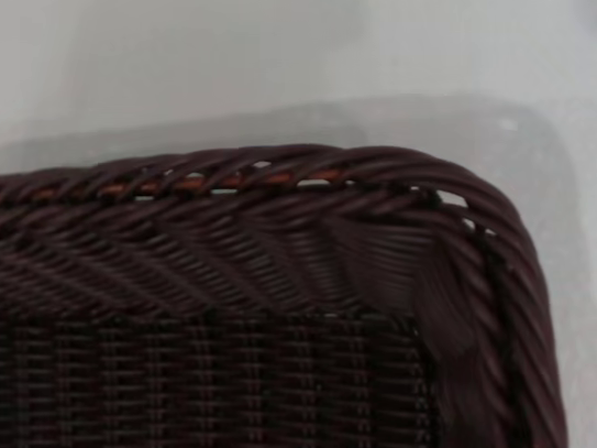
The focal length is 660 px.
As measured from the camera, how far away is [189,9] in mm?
321

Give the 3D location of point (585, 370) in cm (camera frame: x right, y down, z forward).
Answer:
(11.6, 5.9, 26.9)

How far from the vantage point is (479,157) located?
28.1cm

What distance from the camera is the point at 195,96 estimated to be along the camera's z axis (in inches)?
12.39

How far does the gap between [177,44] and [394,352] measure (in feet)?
0.576

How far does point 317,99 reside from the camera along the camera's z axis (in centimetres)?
29.9

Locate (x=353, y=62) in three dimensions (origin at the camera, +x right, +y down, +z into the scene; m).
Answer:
(0.024, -0.072, 0.295)

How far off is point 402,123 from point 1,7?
0.222m

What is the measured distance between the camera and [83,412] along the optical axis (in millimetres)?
305

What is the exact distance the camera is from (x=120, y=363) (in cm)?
30.3

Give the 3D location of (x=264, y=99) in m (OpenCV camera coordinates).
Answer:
(-0.016, -0.057, 0.305)

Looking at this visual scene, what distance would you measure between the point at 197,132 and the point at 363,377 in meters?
0.134

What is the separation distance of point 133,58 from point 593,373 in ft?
0.821

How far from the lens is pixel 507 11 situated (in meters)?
0.279

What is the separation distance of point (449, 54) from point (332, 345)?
13.3 cm

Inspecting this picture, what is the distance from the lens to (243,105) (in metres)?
0.307

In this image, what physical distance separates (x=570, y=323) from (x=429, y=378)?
2.45 inches

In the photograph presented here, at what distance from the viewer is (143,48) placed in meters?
0.326
